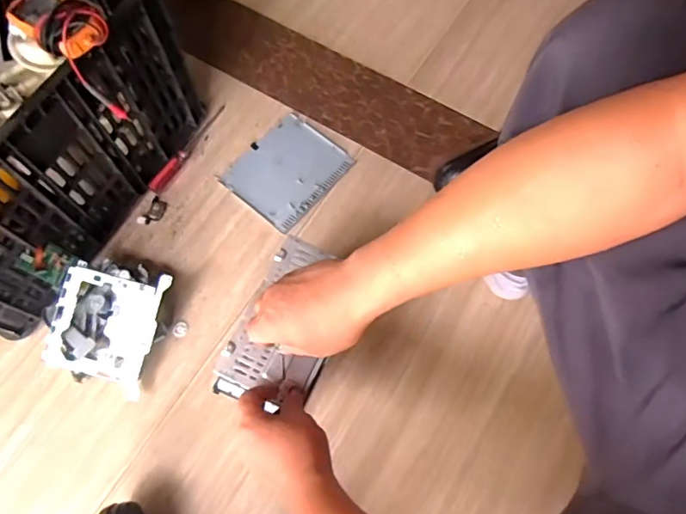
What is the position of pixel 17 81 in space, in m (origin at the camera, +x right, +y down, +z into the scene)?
(-0.414, -0.224, 0.657)

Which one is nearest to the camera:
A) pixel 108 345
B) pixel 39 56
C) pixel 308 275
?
pixel 308 275

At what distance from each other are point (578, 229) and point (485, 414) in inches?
19.15

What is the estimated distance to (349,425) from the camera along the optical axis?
714 millimetres

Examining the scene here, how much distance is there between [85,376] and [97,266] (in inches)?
6.38

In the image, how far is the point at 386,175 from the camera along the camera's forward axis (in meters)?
0.865

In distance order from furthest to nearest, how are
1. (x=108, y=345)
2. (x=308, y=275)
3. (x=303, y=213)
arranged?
(x=303, y=213) → (x=108, y=345) → (x=308, y=275)

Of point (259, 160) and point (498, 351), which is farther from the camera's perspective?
point (259, 160)

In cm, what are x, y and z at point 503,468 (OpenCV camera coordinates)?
(22.4, 29.5, 71.1)

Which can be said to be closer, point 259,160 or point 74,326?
point 74,326

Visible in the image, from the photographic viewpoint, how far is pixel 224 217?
0.838m

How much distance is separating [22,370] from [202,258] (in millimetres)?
304

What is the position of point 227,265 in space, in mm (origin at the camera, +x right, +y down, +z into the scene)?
(-181, 13, 805)

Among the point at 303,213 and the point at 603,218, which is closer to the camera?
the point at 603,218

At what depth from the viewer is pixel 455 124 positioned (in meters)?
0.900

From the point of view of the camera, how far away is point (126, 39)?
26.52 inches

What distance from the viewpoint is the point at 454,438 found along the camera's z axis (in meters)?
0.723

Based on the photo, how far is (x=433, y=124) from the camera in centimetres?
90.2

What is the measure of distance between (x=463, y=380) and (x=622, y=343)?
366 millimetres

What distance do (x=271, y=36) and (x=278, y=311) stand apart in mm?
739

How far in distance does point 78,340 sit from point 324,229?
39.3cm

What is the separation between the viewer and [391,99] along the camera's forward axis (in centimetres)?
91.7

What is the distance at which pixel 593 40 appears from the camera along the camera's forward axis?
0.356 meters
